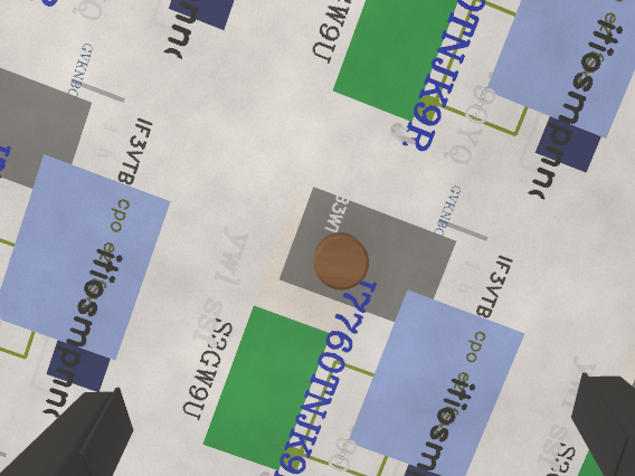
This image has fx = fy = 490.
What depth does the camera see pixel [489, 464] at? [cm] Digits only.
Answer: 23.3
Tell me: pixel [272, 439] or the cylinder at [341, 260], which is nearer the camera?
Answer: cylinder at [341, 260]
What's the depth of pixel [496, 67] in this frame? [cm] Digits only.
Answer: 22.3
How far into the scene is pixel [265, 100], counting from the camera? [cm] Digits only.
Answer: 22.6
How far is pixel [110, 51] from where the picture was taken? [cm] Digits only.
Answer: 22.6
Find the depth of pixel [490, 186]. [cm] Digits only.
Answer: 22.6
